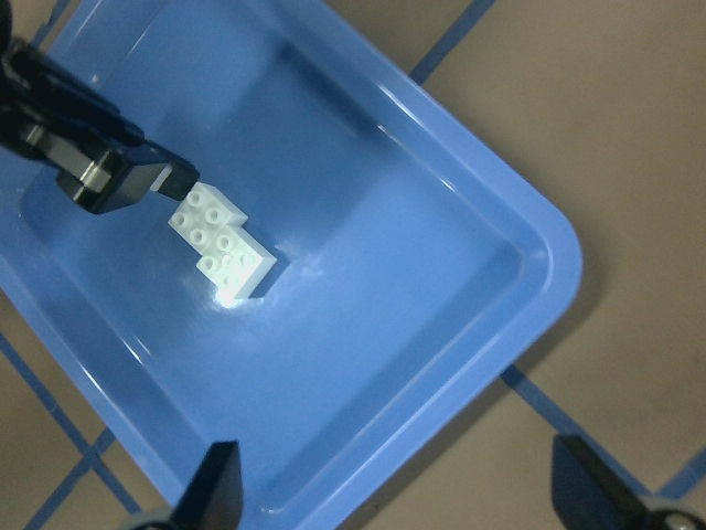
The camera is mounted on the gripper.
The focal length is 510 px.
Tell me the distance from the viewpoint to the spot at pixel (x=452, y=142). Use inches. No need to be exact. roughly 10 inches
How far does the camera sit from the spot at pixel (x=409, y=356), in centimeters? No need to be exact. roughly 29 centimeters
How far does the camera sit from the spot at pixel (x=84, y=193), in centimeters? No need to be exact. roughly 21 centimeters
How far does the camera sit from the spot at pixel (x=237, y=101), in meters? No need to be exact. roughly 0.32 meters
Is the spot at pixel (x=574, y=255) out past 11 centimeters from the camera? yes
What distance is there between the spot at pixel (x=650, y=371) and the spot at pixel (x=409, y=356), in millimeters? roughly 122 millimeters
